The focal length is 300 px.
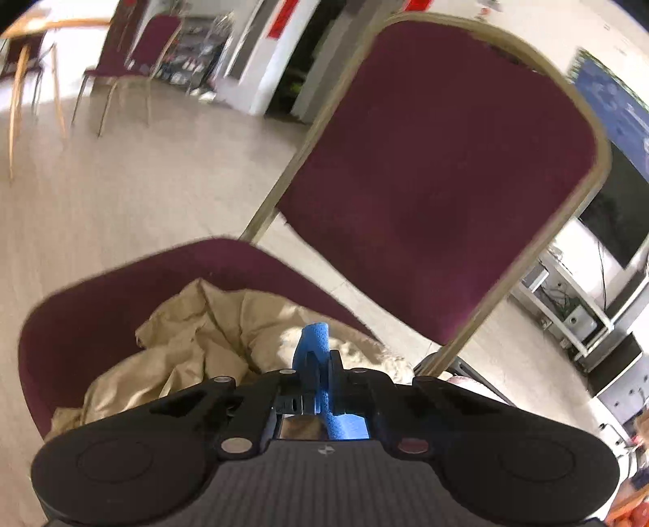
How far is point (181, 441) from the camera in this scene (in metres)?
0.056

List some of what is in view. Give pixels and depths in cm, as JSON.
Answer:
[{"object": "chair", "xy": [426, 162], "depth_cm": 34.9}]

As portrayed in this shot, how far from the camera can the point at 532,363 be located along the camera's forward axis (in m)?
1.533

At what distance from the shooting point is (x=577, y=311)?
1.731 m

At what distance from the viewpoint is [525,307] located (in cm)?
206.5

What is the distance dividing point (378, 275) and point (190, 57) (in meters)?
4.118

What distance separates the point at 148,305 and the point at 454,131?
0.420m

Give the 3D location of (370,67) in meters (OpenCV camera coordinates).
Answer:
(0.062, -0.315, 0.348)

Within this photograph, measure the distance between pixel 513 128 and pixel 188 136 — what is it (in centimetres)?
217.9

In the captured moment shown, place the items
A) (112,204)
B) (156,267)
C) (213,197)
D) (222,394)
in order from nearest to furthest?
(222,394)
(156,267)
(112,204)
(213,197)

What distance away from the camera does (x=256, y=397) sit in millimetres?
83

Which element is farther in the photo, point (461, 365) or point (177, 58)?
point (177, 58)

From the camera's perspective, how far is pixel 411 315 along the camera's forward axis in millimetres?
396

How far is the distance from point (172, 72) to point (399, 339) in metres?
4.129

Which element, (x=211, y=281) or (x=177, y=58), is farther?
(x=177, y=58)

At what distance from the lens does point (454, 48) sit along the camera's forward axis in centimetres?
29.6

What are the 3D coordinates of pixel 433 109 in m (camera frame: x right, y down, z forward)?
(0.140, -0.232, 0.330)

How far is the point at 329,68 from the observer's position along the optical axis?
264.0 cm
